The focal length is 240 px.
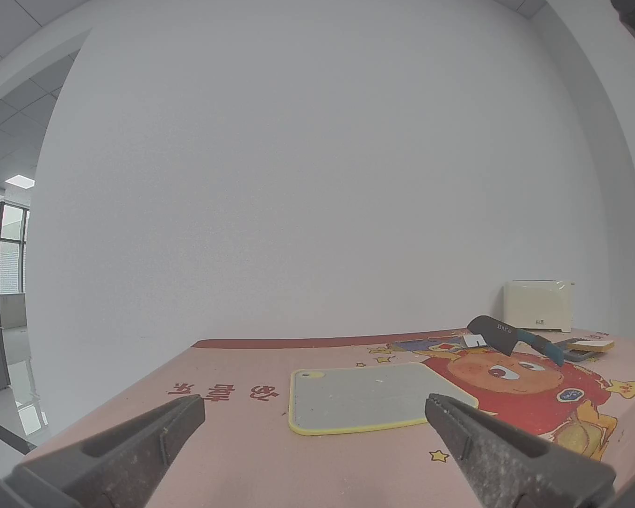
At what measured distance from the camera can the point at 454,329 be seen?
2.378 feet

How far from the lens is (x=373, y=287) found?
725 millimetres

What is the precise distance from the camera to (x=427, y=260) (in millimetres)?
751

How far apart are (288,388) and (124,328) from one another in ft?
2.102

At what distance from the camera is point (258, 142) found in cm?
72.9

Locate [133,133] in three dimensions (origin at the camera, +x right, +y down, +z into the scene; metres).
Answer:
(-0.648, -0.453, 0.701)

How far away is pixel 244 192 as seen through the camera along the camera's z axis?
0.713 m

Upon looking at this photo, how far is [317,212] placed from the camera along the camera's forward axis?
73.4 cm

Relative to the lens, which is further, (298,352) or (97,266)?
(97,266)

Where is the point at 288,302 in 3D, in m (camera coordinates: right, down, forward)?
(-0.083, 0.141, 0.696)

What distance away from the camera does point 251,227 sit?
70.7 cm

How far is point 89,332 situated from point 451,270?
4.134ft

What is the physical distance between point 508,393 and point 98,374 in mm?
1119

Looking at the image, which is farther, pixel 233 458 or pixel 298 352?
pixel 298 352

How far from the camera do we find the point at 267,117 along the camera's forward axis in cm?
73.9

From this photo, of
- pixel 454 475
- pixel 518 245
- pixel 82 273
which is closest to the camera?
pixel 454 475

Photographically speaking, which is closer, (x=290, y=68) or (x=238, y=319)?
(x=238, y=319)

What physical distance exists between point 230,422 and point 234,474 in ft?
0.303

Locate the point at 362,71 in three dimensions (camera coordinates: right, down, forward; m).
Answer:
(0.171, -0.675, 0.787)

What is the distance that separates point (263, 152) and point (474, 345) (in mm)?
791

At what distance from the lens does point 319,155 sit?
0.747 m

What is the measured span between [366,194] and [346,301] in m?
0.333

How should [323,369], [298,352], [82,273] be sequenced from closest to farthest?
[323,369] → [298,352] → [82,273]
